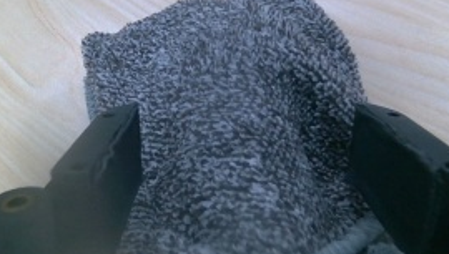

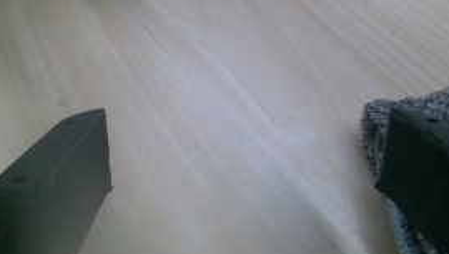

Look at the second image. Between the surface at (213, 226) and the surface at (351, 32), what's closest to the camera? The surface at (213, 226)
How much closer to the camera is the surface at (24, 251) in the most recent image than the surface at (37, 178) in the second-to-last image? 85 mm
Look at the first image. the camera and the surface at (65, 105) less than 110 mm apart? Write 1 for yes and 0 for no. 0
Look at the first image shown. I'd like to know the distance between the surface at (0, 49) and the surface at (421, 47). 213 mm
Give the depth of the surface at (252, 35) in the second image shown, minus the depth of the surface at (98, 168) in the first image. 124 mm
